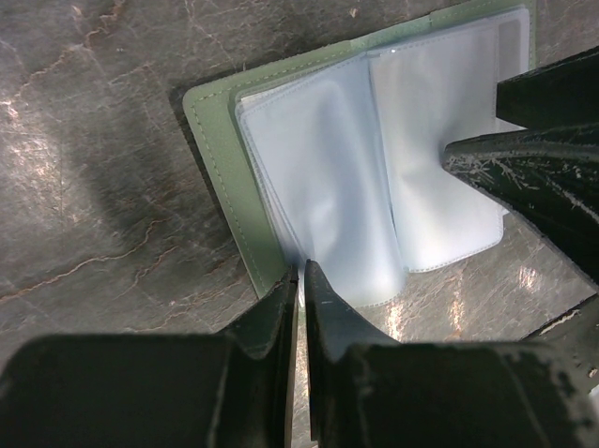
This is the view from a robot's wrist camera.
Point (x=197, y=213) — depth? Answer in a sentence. The camera is 5.1 in from point (x=197, y=213).
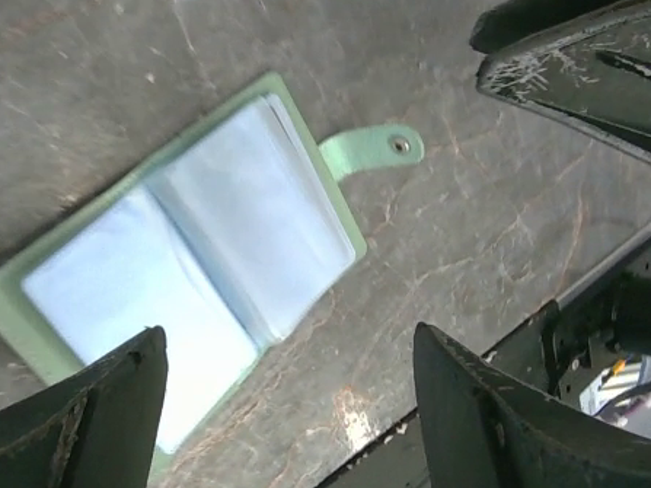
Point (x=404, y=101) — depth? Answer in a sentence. The camera is 12.6 in from point (x=404, y=101).
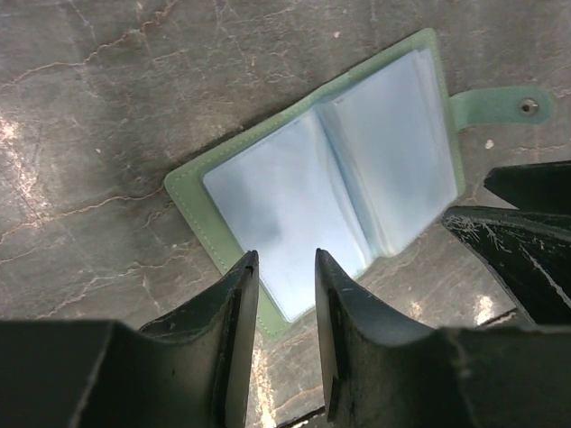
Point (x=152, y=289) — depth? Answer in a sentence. The camera is 6.3 in from point (x=152, y=289).
